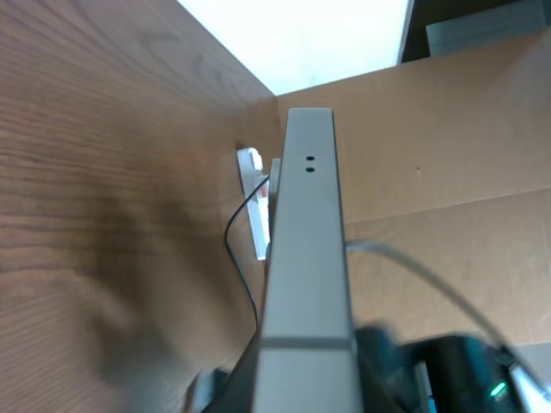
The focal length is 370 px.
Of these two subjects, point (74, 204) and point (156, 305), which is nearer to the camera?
point (74, 204)

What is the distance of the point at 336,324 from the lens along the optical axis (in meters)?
0.076

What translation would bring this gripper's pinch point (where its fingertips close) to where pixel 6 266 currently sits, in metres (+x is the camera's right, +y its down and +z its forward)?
(-0.173, 0.003, 0.150)

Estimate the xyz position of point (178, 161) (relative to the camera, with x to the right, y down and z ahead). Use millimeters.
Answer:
(-120, -57, 481)

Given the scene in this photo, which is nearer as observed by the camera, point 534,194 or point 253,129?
point 253,129

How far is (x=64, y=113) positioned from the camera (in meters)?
0.315

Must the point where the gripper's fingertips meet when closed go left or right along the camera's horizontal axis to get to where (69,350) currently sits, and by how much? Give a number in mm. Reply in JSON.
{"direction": "left", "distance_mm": 153}

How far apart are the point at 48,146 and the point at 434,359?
334 mm

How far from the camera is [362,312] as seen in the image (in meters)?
1.052

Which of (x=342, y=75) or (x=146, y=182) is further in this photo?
(x=342, y=75)

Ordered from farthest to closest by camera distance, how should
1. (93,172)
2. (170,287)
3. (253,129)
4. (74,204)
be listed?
(253,129) → (170,287) → (93,172) → (74,204)

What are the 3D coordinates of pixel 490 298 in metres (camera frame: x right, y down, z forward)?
(0.575, 0.248, 0.940)

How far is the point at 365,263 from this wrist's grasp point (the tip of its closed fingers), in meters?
1.013

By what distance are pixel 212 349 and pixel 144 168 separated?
0.776ft

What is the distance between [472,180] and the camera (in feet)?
3.115

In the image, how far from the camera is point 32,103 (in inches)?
11.27

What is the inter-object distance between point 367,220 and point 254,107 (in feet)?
1.432

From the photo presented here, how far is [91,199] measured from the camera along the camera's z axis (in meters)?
0.324

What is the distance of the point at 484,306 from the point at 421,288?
168 millimetres

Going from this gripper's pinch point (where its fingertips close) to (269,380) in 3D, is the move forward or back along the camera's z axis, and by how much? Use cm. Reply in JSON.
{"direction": "back", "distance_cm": 2.9}

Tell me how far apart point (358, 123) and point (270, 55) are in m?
0.332

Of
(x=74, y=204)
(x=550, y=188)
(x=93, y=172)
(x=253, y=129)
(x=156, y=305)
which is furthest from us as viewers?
(x=550, y=188)

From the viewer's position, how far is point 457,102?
95.9 cm

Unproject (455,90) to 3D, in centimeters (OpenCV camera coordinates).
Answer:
(48.5, -31.5, 96.1)

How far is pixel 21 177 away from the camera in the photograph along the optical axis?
0.266 meters

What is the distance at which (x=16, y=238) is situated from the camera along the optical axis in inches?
10.03

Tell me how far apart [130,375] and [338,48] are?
2.598 feet
